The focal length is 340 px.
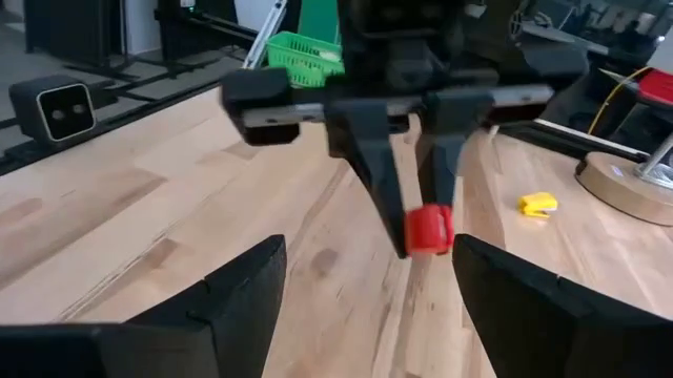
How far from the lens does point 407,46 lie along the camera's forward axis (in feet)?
0.567

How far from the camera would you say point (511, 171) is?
481mm

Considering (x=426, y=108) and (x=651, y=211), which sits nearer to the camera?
(x=426, y=108)

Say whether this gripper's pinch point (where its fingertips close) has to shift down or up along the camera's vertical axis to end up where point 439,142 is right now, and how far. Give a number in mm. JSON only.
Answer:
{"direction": "up", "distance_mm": 42}

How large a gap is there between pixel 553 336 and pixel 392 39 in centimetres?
15.2

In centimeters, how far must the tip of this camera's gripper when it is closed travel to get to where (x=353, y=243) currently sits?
18.0

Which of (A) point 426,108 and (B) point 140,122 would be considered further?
(B) point 140,122

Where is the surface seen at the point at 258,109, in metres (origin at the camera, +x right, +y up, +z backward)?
(-0.045, 0.042, -0.178)

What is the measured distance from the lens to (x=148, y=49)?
2.871m

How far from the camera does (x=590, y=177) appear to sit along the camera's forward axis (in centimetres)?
48.7

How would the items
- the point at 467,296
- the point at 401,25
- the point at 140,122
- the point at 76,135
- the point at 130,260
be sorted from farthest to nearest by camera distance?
the point at 140,122 → the point at 76,135 → the point at 130,260 → the point at 401,25 → the point at 467,296

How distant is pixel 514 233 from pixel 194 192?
31.6 centimetres

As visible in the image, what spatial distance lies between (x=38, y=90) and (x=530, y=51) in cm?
34.7

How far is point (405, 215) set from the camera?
16.4cm

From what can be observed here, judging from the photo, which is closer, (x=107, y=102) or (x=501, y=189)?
(x=107, y=102)

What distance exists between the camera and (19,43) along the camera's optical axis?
2.454m

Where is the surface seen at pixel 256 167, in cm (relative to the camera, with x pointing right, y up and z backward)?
(-8.9, 2.2, -34.4)

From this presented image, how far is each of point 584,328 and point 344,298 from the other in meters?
0.194

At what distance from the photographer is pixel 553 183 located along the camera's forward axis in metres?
0.485

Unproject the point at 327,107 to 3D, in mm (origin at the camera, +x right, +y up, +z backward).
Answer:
(-8, 41, -170)

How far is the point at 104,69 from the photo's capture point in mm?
2448

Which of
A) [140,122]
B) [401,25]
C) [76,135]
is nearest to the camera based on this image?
[401,25]

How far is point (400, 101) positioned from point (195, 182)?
20.6 cm

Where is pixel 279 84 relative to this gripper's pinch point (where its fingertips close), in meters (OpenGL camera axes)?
(-0.043, 0.070, -0.059)

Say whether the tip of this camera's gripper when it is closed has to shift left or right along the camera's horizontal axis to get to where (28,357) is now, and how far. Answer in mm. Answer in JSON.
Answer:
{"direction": "left", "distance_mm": 44}

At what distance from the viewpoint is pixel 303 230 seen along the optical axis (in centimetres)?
28.5

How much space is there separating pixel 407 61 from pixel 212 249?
0.598ft
